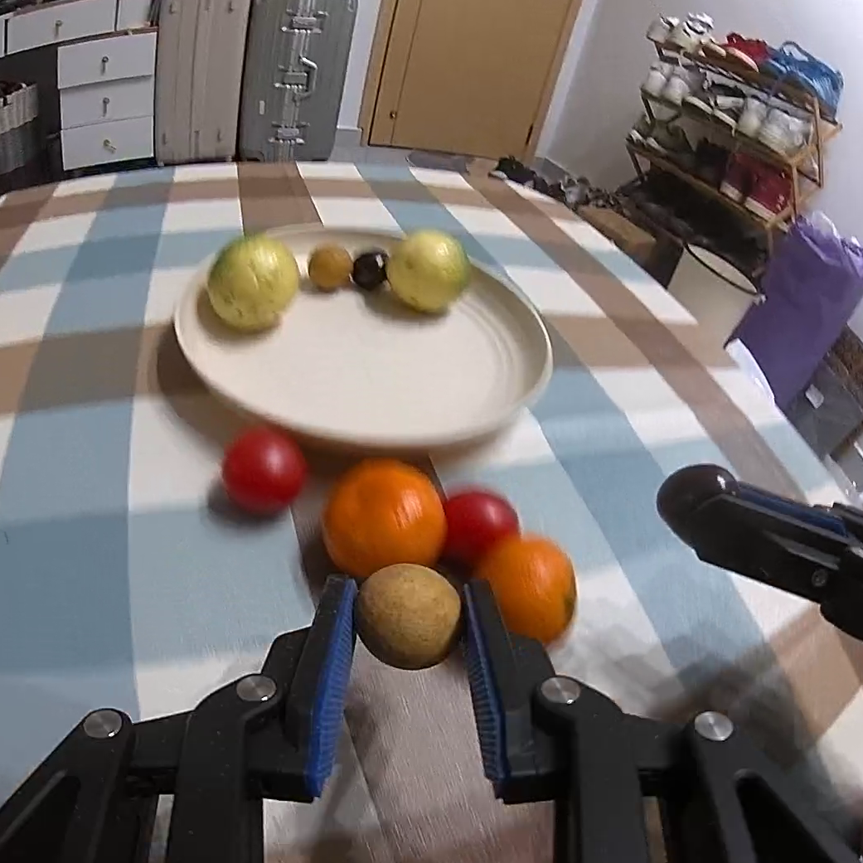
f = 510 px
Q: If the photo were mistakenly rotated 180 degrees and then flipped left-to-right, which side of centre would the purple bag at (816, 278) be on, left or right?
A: Right.
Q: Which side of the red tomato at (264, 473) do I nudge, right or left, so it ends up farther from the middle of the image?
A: Right.
